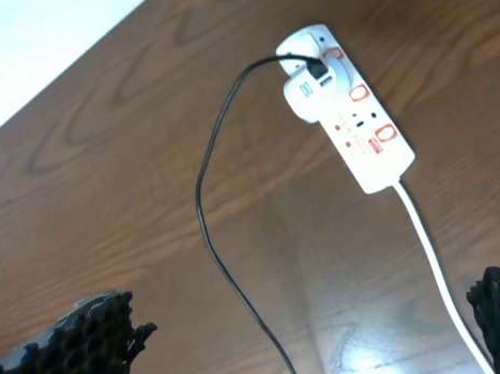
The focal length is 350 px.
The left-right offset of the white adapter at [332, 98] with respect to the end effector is 0.042 metres right.
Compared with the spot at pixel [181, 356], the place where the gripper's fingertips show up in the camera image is higher.
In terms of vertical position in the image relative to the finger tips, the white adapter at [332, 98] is further up.
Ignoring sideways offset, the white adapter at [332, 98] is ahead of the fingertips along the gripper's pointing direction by 0.293 metres.
